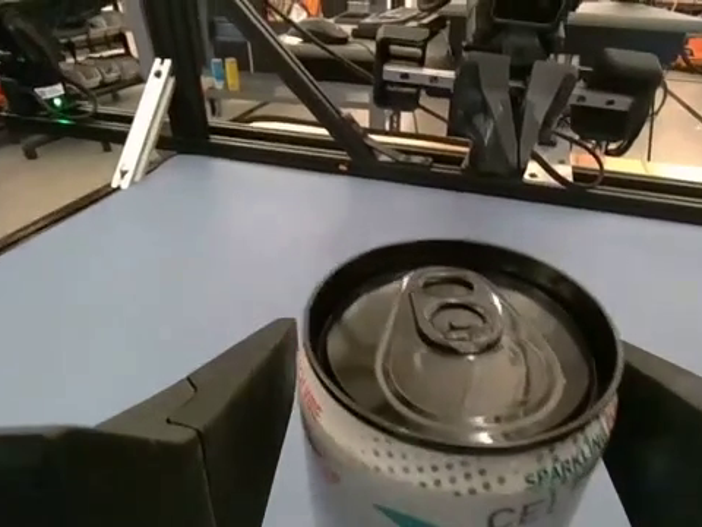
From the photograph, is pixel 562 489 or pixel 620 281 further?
pixel 620 281

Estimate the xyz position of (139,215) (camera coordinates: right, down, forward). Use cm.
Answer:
(-19.5, -4.4, 46.0)

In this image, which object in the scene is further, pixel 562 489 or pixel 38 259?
pixel 38 259

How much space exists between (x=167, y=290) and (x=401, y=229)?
0.20 meters

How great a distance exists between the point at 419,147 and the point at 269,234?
0.724ft

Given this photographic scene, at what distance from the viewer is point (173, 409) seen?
67mm

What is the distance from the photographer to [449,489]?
0.07 metres

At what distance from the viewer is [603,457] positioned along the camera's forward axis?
8.6 centimetres

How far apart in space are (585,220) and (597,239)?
0.126 ft

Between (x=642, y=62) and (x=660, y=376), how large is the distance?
0.29 m

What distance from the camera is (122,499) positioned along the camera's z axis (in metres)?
0.05

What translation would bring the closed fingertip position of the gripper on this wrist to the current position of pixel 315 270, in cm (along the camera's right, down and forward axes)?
(-4.9, -1.4, 27.2)

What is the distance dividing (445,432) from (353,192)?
44.1 cm

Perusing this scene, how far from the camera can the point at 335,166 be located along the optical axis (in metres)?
0.54

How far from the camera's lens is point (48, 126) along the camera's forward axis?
2.148 feet

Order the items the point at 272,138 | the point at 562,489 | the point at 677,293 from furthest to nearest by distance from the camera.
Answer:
1. the point at 272,138
2. the point at 677,293
3. the point at 562,489

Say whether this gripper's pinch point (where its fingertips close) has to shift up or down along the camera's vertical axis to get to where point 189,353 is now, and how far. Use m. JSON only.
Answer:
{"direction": "down", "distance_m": 0.037}

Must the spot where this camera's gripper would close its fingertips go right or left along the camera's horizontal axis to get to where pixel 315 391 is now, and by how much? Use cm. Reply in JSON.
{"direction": "left", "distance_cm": 2.7}

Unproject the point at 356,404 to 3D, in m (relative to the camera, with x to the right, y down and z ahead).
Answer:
(0.001, 0.021, 0.072)

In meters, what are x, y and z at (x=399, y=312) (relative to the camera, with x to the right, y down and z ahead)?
(0.009, 0.009, 0.088)

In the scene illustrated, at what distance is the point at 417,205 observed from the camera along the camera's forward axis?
0.47m

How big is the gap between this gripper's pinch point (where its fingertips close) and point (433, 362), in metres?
0.03

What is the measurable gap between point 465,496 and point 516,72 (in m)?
0.30

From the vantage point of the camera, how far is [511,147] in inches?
10.89

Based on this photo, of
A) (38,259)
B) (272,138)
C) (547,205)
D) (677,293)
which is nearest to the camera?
(677,293)

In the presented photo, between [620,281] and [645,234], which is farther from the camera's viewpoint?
[645,234]

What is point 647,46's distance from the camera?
2.472ft
